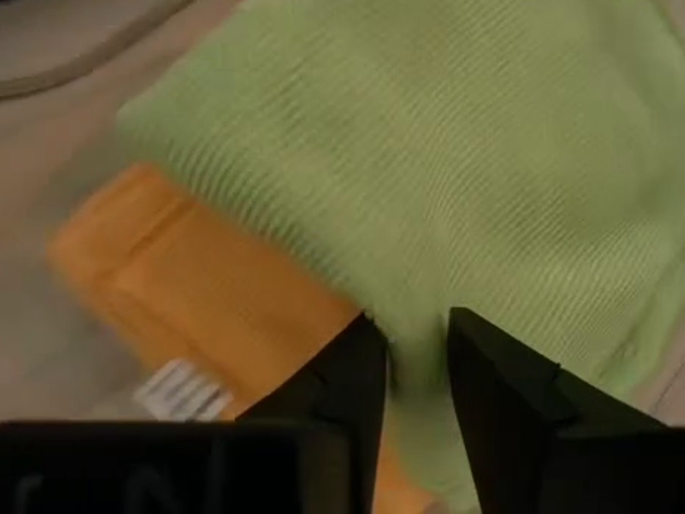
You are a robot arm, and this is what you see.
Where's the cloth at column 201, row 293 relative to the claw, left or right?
left

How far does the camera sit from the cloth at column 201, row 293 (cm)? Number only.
13.2

